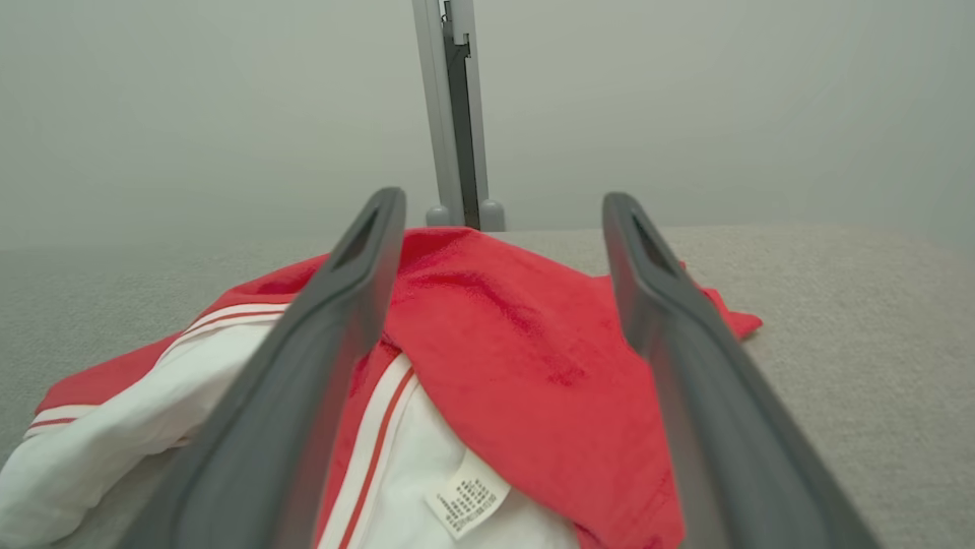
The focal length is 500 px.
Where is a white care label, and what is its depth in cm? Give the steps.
Pixel: (464, 501)
Endpoints: (448, 481), (487, 517)
Size in the image = sqrt((487 - 448)**2 + (517 - 481)**2) = 53 px
Physical size ~ 2.1 cm
Distance from the camera = focal length * physical size / size in the image = 500 * 2.1 / 53 = 19.8 cm
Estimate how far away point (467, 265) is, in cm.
28.1
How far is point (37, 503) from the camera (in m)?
0.190
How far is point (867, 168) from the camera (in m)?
0.749
